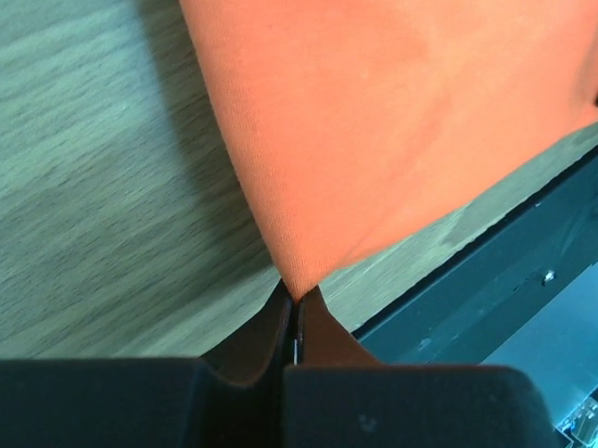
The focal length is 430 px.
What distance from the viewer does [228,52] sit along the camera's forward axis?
109mm

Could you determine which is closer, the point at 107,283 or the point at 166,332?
the point at 107,283

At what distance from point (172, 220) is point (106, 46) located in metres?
0.051

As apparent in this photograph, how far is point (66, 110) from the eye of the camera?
0.339 feet

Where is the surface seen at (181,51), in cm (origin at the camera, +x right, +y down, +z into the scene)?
(-3.0, -4.4, 11.1)

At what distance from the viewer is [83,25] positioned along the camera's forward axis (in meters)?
0.097

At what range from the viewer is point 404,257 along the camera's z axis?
20.6cm

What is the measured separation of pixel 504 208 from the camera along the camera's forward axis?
236 mm

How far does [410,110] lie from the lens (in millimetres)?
152

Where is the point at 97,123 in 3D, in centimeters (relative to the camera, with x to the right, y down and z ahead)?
(-5.0, -2.5, 10.8)

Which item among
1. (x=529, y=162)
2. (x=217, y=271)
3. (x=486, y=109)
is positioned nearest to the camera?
(x=217, y=271)

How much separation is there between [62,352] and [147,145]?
70mm

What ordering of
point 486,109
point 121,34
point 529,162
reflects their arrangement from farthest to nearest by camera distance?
point 529,162 → point 486,109 → point 121,34

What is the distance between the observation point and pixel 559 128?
0.694ft

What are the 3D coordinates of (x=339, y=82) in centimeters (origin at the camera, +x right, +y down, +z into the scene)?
(1.2, -4.3, 13.1)

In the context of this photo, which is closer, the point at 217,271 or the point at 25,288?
the point at 25,288

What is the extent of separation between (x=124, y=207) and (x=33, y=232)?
0.023 metres

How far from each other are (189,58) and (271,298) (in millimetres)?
68

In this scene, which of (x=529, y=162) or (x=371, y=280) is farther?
(x=529, y=162)

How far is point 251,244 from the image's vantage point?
151 millimetres

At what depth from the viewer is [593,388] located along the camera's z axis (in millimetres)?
623

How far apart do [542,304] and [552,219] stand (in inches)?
3.68
